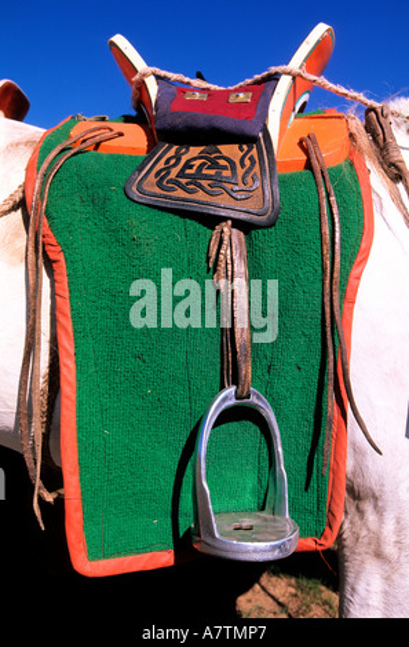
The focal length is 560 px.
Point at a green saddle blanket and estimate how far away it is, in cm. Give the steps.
Position in the image: (178, 362)
Endpoints: (141, 160), (186, 552)
Span in pixels = √((186 − 141)² + (552 − 160)²) = 395 px
True span ≈ 51.4 cm
Depth = focal length × true span ÷ span in pixels = 560 × 51.4 ÷ 395 = 72.9 cm
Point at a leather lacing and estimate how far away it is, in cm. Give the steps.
Position in the image: (35, 310)
Endpoints: (40, 525), (68, 139)
Span in pixels = √((68 − 40)² + (525 − 139)²) = 387 px
True span ≈ 50.3 cm
Depth = focal length × true span ÷ span in pixels = 560 × 50.3 ÷ 387 = 72.8 cm
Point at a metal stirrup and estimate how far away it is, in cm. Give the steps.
Position in the image: (244, 525)
Endpoints: (232, 387), (249, 560)
Span in pixels = √((249 − 232)² + (560 − 387)²) = 174 px
True span ≈ 21.1 cm
Depth = focal length × true span ÷ span in pixels = 560 × 21.1 ÷ 174 = 67.9 cm
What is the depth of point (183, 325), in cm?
72.9
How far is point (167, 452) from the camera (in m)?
0.741
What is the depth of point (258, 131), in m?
0.758
